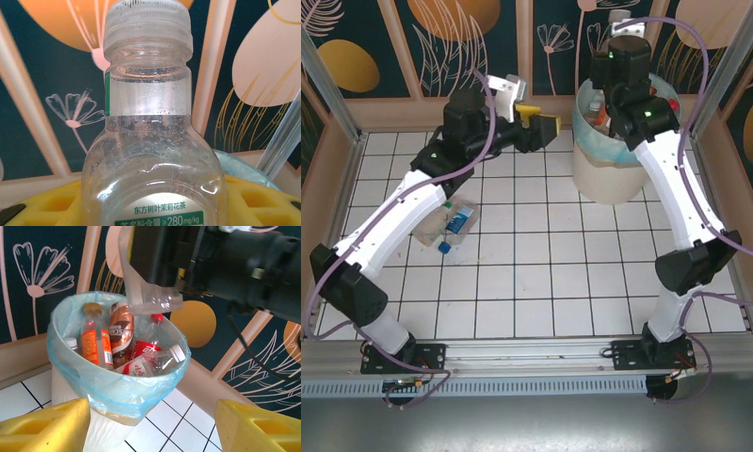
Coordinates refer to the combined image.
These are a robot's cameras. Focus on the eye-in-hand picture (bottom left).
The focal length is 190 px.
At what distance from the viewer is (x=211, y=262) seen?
6.08 inches

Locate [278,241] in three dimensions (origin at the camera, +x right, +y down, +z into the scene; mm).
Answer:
(91, -69, 130)

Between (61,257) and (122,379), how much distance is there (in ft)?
1.164

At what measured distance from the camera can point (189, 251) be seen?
140 millimetres

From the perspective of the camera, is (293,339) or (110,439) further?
(293,339)

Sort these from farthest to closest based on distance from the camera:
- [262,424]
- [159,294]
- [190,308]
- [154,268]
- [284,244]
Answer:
[190,308], [159,294], [154,268], [284,244], [262,424]

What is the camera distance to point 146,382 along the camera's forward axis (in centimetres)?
26.5

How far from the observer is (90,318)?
412mm

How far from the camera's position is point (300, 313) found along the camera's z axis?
0.127 metres

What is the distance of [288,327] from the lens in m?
0.524

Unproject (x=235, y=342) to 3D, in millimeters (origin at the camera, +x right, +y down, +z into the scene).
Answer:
(288, 8, 619)

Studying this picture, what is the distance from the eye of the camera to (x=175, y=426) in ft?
1.900

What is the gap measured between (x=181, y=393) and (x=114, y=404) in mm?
484

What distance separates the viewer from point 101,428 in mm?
347

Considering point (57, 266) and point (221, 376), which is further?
point (221, 376)

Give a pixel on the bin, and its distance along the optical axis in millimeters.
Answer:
(113, 390), 262 millimeters

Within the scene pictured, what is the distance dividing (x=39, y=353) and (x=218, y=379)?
2.003 ft

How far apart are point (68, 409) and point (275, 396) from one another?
27.38 inches
